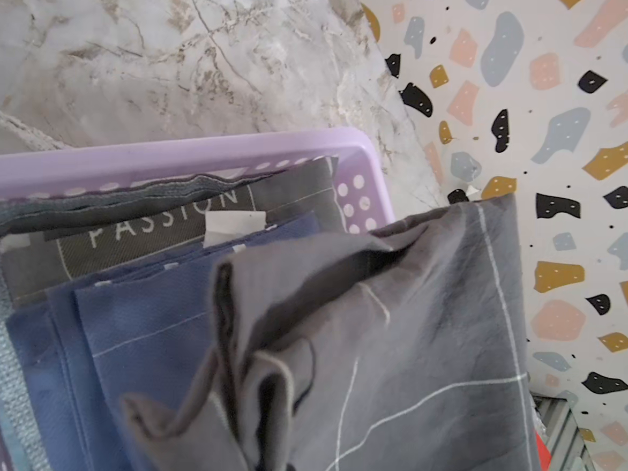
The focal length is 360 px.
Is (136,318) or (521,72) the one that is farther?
(521,72)

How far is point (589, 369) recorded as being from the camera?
1.623ft

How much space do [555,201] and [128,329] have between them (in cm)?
46.2

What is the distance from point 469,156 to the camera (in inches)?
18.89

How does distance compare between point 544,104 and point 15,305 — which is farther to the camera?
point 544,104

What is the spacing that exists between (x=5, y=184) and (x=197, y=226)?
0.085 meters

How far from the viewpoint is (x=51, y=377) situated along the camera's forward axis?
0.411 ft

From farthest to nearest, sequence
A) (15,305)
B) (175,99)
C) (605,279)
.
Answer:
1. (605,279)
2. (175,99)
3. (15,305)

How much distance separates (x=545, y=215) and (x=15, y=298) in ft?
1.654

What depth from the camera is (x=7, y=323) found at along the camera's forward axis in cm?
12.3

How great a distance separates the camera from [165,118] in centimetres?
25.0

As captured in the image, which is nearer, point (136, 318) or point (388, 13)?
point (136, 318)

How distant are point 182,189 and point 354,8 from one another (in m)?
0.322

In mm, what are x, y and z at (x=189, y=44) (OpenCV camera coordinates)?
(-97, -134, 275)

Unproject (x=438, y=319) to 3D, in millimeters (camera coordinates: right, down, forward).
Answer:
(40, 27, 127)

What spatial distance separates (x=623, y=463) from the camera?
51.5cm

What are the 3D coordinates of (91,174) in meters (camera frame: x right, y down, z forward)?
(-0.095, -0.024, 0.143)

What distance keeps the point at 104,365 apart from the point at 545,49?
18.16 inches

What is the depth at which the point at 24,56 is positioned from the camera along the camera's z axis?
7.85 inches

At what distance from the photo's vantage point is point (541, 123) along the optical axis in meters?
0.429

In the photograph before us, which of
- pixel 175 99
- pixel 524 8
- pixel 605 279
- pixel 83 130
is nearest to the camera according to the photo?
pixel 83 130

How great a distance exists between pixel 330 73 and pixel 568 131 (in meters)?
0.248

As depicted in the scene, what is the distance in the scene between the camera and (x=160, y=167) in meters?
0.163
